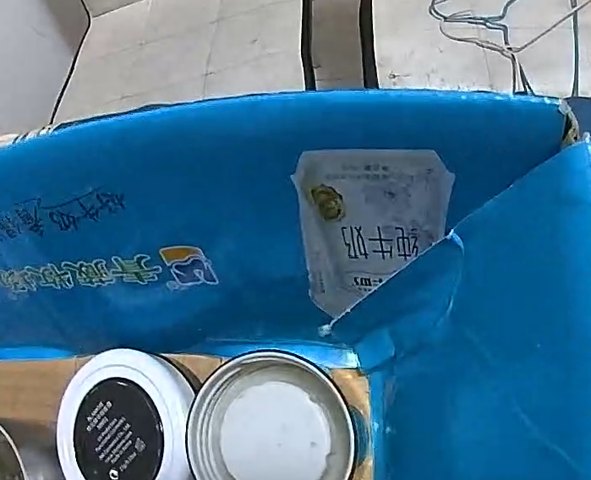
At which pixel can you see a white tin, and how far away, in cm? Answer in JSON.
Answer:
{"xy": [121, 437], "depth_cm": 19.2}

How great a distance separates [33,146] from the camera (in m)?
0.142

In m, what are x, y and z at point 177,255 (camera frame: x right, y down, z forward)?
(-0.040, 0.004, 0.171)

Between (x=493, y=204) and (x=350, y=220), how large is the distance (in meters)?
0.039

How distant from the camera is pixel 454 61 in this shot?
23.95 inches

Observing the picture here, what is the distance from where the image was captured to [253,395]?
0.181 meters

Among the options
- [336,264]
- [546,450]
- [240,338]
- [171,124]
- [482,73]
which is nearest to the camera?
[546,450]

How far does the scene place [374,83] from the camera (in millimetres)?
629

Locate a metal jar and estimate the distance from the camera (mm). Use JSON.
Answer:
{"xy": [273, 441], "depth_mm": 174}

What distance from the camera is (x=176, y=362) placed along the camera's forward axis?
0.221 metres

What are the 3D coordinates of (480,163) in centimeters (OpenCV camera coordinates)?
(4.3, -1.9, 11.7)

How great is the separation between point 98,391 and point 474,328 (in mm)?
156

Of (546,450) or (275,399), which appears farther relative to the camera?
(275,399)

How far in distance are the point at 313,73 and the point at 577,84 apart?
1.135ft

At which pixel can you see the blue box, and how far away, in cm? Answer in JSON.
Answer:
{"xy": [498, 428], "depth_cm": 11.3}

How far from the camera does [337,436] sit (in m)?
0.167

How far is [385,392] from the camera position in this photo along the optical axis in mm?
182

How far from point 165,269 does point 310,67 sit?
0.573 m

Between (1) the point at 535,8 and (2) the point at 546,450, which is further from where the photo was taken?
(1) the point at 535,8

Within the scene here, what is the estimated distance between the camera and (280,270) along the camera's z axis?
16.7 centimetres
